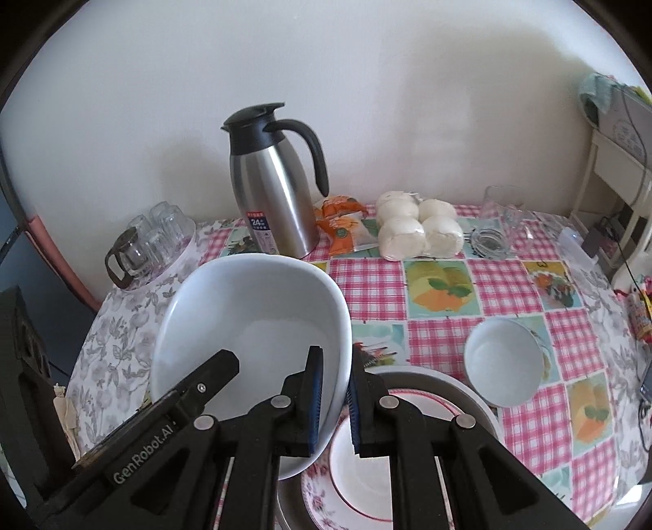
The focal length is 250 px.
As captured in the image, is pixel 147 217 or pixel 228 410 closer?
pixel 228 410

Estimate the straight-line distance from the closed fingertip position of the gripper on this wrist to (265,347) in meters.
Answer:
0.06

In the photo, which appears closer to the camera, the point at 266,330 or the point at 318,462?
the point at 266,330

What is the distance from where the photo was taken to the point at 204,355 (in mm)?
146

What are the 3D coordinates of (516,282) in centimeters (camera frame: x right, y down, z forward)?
(32.4, -0.9, 35.0)

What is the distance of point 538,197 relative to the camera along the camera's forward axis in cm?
46.7

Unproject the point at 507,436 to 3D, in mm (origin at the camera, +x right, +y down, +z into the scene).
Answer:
(221, 186, 212)

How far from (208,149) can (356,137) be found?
34.4 cm

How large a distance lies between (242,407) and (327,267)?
316mm

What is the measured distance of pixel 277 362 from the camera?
0.521ft

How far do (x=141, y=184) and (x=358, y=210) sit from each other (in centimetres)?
63.3

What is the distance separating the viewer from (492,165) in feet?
1.47

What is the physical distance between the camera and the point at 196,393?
0.348 ft

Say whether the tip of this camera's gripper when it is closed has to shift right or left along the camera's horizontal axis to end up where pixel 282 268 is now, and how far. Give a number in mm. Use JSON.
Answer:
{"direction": "left", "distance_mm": 27}

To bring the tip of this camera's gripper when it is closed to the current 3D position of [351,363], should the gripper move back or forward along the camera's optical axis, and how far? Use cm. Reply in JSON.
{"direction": "back", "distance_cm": 2.6}

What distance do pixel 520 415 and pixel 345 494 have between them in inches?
9.76

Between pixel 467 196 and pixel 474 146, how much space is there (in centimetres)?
13.2

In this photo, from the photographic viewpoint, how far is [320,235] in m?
0.50

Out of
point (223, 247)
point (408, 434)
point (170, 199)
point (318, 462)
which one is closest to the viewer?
point (408, 434)

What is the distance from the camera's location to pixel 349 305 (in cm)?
37.6

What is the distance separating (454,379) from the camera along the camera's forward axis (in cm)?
22.8

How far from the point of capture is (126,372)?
342 mm

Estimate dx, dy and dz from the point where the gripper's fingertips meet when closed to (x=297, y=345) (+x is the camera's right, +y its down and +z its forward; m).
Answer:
(-0.023, 0.002, 0.034)

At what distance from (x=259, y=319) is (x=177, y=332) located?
58 mm

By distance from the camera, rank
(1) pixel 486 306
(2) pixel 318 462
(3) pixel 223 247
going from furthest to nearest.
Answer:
(3) pixel 223 247, (1) pixel 486 306, (2) pixel 318 462

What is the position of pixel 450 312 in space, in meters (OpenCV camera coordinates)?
(0.177, 0.037, 0.341)

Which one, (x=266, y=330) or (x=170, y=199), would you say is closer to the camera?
(x=266, y=330)
